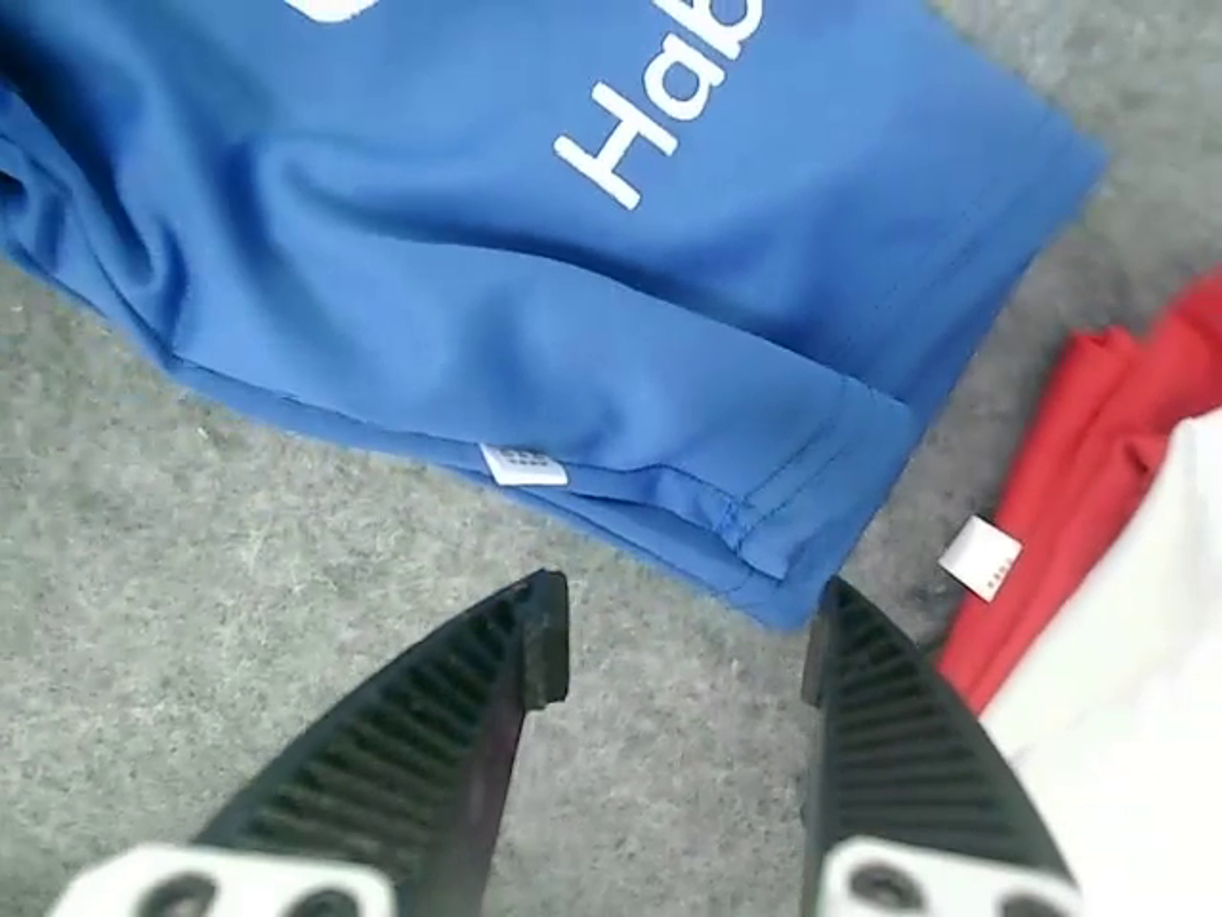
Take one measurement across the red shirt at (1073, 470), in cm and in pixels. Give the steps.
Real size: about 3.0 cm
Edges: (1025, 432), (1130, 515)
Size in pixels = sqrt((1130 - 1025)^2 + (515 - 432)^2) = 134 px
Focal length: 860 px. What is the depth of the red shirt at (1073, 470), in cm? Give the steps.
Depth = focal length * real size / size in pixels = 860 * 3.0 / 134 = 19.3 cm
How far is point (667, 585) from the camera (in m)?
0.215
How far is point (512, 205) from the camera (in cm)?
16.9
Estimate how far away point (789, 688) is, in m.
0.225
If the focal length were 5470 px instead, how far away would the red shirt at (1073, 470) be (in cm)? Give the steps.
Depth = focal length * real size / size in pixels = 5470 * 3.0 / 134 = 122.5 cm
